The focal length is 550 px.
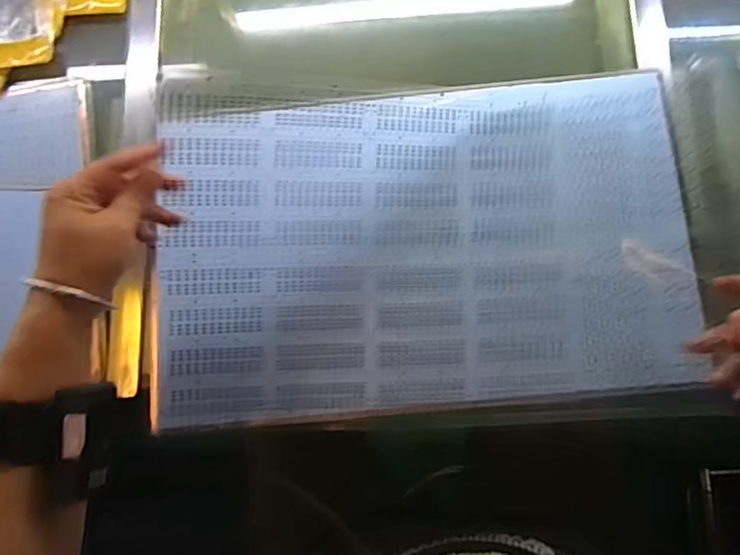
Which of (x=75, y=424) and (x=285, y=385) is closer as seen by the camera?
(x=75, y=424)

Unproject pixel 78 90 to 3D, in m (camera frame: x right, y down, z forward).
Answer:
(-0.283, -0.184, 0.558)

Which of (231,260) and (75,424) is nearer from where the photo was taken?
(75,424)

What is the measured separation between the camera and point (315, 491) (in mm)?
601

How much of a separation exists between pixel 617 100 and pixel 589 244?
5.25 inches

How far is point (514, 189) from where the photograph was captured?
49.2 cm

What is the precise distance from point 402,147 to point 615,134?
191 millimetres

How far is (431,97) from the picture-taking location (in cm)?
48.9

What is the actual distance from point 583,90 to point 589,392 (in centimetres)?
27.1

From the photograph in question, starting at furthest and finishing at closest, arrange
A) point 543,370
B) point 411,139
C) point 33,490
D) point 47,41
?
point 47,41
point 411,139
point 543,370
point 33,490

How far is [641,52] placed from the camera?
51.1 centimetres

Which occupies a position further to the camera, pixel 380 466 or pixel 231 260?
pixel 380 466

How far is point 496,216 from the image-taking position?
1.615 feet

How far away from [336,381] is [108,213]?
0.226m

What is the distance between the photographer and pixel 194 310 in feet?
1.551

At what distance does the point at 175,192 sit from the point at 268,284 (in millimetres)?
106

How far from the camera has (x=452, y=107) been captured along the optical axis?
497 millimetres

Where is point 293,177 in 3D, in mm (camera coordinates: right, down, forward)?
(-65, -87, 478)

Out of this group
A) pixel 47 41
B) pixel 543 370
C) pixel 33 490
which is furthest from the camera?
pixel 47 41

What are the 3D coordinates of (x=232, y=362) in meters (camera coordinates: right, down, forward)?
(-0.116, 0.072, 0.483)

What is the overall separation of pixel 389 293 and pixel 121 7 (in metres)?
0.399

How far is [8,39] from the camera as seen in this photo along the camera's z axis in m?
0.566

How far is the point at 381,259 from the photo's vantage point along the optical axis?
19.48 inches
